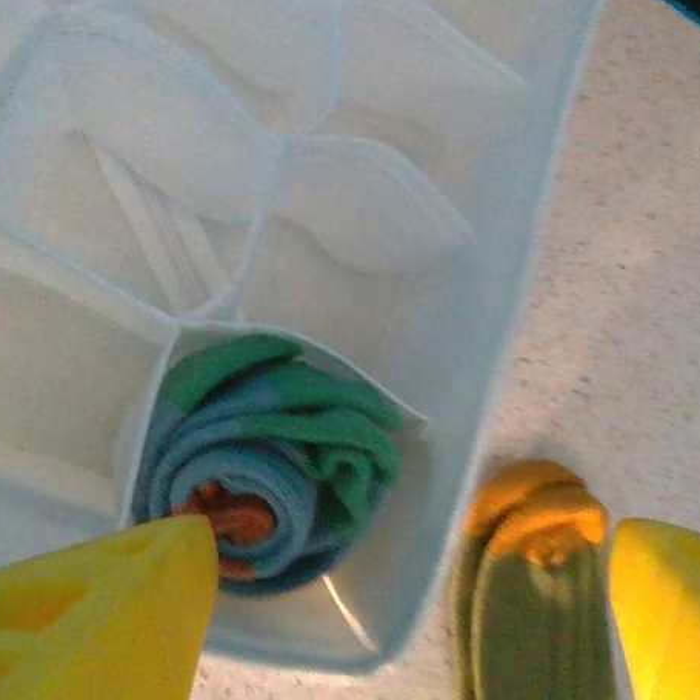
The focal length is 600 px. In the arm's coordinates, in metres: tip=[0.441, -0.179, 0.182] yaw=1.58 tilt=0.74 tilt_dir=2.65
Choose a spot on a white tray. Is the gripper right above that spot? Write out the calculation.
White tray: pixel (520, 268)
Spot straight below the gripper: (307, 501)
Offset right in the picture ~ 0.065 m
Offset up in the picture ~ 0.068 m
Picture right, in the arm's axes = (cos(yaw), sin(yaw)) = (cos(1.58), sin(1.58)) = (-0.009, 1.000)
Picture up, in the arm's axes = (-sin(yaw), cos(yaw)) = (-1.000, -0.009)
Move = offset right * picture right + offset up * picture up = 0.065 * (-0.009, 1.000) + 0.068 * (-1.000, -0.009) = (-0.069, 0.064) m
Target = tip + move = (0.441, -0.179) + (-0.069, 0.064) = (0.372, -0.115) m
Distance to move = sqrt((-0.069)**2 + 0.064**2) = 0.094 m
Lined up (within 0.02 m)? 0.094 >= 0.02, so no
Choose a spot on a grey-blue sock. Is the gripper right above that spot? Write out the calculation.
Grey-blue sock: pixel (273, 462)
Spot straight below the gripper: (307, 501)
Offset right in the picture ~ -0.009 m
Offset up in the picture ~ 0.010 m
Picture right, in the arm's axes = (cos(yaw), sin(yaw)) = (cos(1.58), sin(1.58)) = (-0.009, 1.000)
Picture up, in the arm's axes = (-sin(yaw), cos(yaw)) = (-1.000, -0.009)
Move = offset right * picture right + offset up * picture up = -0.009 * (-0.009, 1.000) + 0.010 * (-1.000, -0.009) = (-0.010, -0.009) m
Target = tip + move = (0.441, -0.179) + (-0.010, -0.009) = (0.431, -0.188) m
Distance to move = sqrt((-0.010)**2 + (-0.009)**2) = 0.013 m
Lined up (within 0.02 m)? 0.013 < 0.02, so yes
